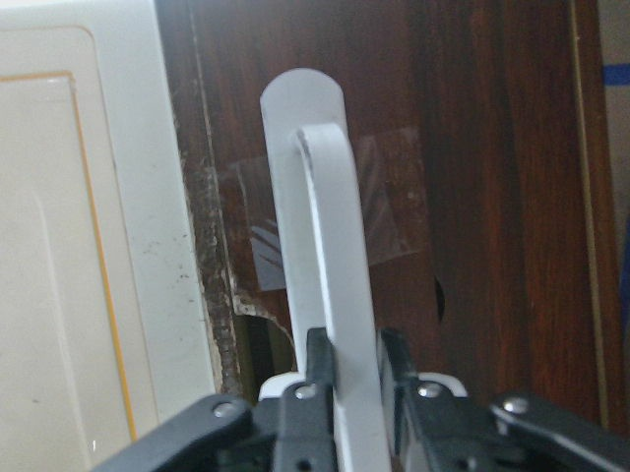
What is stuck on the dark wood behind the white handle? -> A clear, tape-like film
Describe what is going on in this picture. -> A black gripper reaches up from the bottom of the view, with its fingers on either side of a white handle. The handle stands in front of a dark brown wooden surface with a worn, chipped edge. On the left is a pale panel with a thin yellow-orange line on it.
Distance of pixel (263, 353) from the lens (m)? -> Looks like 0.218 m.
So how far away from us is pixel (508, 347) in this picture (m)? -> The depth is 0.229 m.
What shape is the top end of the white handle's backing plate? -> The top end is rounded.
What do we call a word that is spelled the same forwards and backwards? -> It is called a palindrome.
